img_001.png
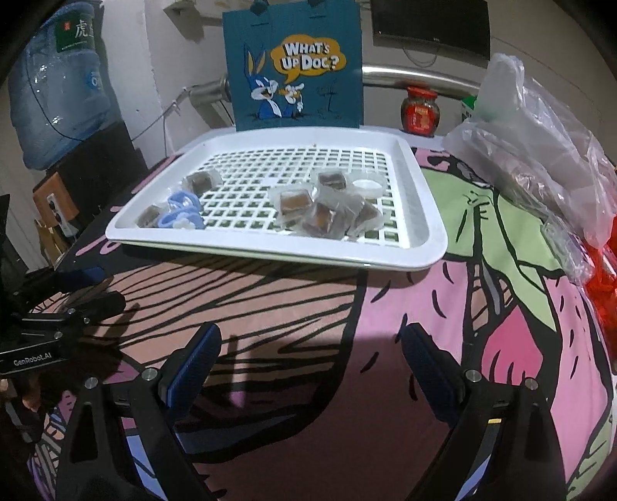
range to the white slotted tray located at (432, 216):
157 mm.
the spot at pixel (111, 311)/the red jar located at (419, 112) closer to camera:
The spot at pixel (111, 311).
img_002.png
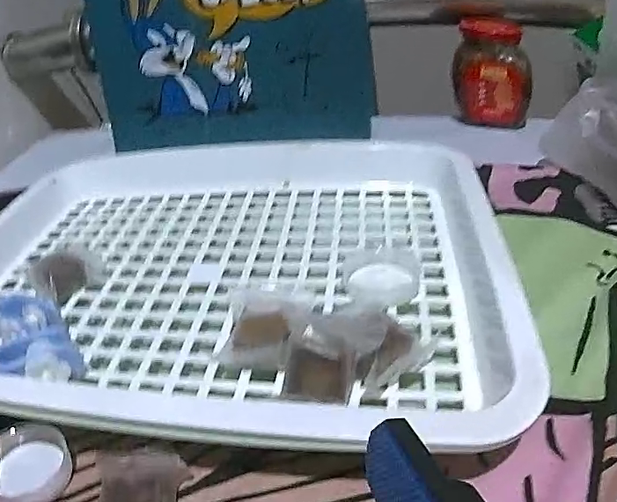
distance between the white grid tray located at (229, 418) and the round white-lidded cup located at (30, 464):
95 mm.
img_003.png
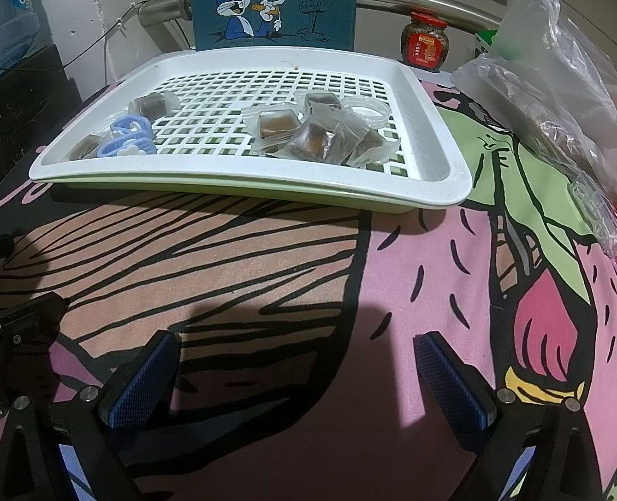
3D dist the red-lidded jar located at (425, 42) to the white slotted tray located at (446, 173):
378 mm.
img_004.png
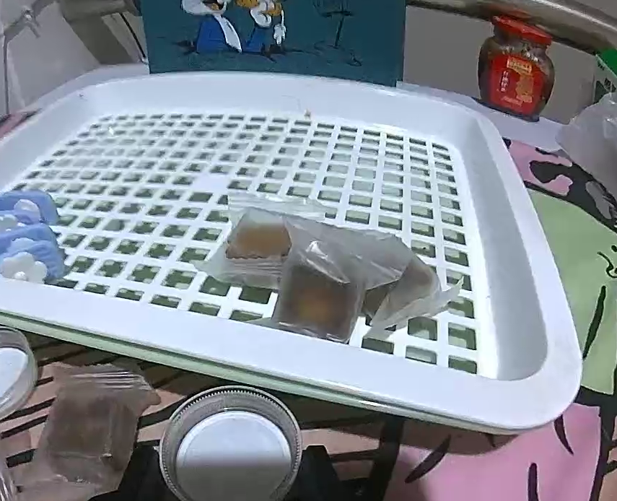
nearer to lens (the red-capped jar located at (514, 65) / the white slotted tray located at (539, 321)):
The white slotted tray.
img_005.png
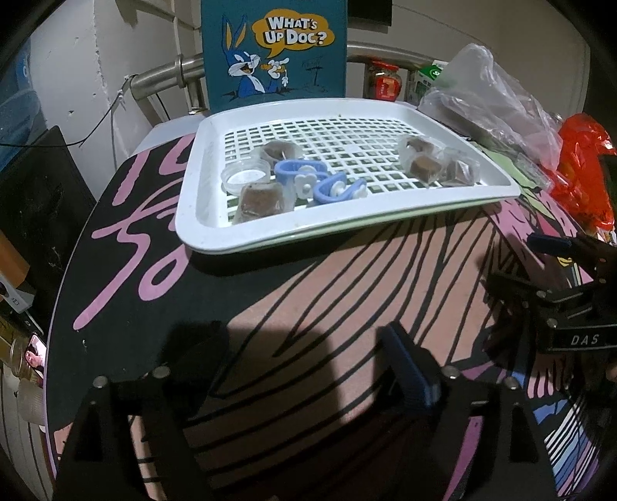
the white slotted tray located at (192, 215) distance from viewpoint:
127 mm.
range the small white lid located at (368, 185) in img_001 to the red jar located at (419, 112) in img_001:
300 mm.
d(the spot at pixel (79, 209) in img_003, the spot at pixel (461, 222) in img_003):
266 mm.
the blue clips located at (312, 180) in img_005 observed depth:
155 mm.
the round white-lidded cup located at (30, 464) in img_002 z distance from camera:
191 mm.
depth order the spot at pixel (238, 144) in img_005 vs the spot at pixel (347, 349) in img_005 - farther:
The spot at pixel (238, 144) in img_005.
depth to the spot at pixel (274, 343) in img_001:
137 mm.
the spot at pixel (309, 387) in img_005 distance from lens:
104 mm.
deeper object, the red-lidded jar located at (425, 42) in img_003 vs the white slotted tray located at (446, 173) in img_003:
The red-lidded jar.
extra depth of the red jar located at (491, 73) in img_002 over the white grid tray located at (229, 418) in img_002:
308 mm.
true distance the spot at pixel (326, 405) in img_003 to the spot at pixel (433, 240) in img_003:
106 mm.
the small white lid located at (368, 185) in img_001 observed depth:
227 mm.
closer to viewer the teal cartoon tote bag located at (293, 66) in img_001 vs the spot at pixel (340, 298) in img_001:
The spot at pixel (340, 298) in img_001.
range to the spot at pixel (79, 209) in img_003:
158 mm.
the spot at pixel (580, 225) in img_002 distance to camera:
339 mm.
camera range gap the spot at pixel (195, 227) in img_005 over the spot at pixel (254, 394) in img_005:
20 mm.
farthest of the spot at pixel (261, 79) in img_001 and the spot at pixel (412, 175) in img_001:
The spot at pixel (261, 79) in img_001.
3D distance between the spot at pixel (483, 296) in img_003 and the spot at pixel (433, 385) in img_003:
65 mm.
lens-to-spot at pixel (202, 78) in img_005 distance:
359 mm.
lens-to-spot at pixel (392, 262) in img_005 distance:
150 mm.
